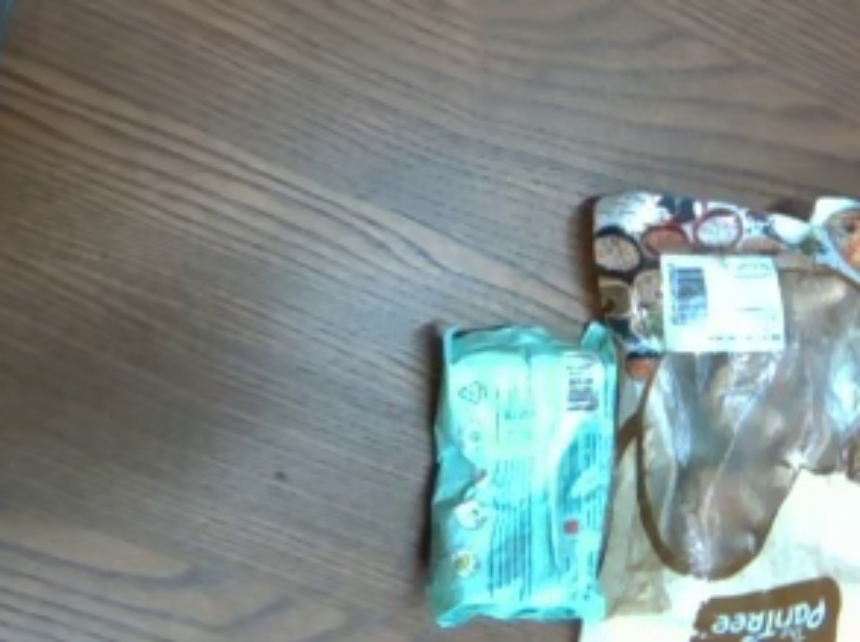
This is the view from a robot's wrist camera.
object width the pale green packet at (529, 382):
7 cm
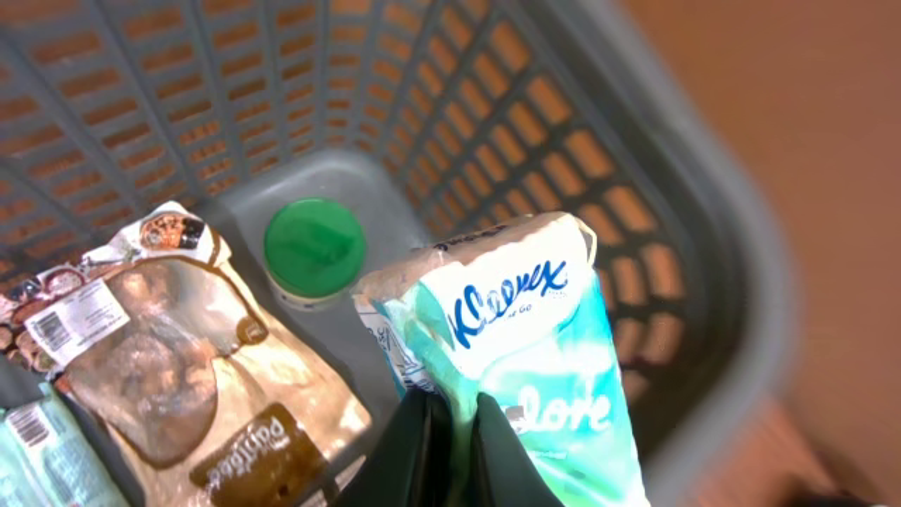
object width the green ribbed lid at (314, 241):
6 cm
